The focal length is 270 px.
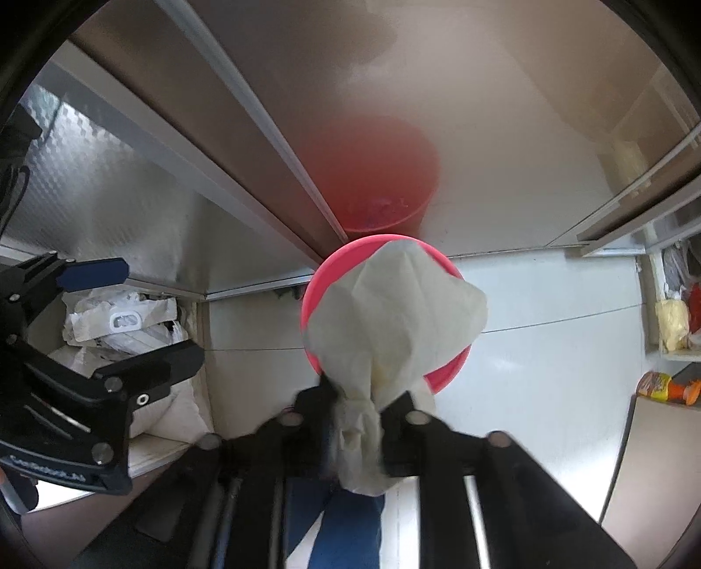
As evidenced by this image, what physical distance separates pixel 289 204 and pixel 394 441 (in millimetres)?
218

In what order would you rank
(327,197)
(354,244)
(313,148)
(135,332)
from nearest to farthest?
(313,148) < (327,197) < (354,244) < (135,332)

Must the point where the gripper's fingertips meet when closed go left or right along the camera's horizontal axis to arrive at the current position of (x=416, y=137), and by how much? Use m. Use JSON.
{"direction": "right", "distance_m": 0.042}

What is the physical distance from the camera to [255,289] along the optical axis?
0.502 metres

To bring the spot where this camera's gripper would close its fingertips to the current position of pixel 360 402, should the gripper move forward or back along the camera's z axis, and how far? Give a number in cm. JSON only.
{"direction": "back", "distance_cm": 5.1}

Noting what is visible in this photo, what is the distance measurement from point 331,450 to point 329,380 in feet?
0.089

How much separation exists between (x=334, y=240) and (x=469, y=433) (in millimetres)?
452

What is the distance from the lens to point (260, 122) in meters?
0.122

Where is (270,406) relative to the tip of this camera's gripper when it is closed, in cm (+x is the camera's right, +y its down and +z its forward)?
(-18.2, 19.8, 40.6)

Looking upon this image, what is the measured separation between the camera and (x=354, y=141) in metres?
0.156

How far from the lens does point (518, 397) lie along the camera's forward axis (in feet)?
1.473

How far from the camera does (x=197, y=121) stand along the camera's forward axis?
0.350ft

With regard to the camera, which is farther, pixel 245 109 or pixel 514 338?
pixel 514 338

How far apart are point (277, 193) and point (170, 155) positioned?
10.5 centimetres

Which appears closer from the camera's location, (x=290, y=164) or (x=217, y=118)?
(x=217, y=118)

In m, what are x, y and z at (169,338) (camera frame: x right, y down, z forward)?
(-0.389, 0.083, 0.469)

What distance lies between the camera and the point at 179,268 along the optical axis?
1.091 ft

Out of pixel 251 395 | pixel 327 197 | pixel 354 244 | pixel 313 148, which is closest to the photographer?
pixel 313 148

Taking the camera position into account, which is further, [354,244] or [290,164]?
[354,244]

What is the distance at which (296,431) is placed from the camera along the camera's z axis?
6.9 centimetres

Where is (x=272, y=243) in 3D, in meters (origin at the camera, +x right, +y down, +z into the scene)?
(-0.092, -0.065, 0.295)

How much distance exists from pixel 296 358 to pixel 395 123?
0.483 m

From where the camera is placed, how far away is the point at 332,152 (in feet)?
0.540

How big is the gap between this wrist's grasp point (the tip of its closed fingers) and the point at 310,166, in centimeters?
14.6

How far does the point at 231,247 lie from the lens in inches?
11.64

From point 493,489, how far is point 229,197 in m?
0.217

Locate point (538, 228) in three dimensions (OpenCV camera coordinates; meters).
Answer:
(0.286, -0.109, 0.331)
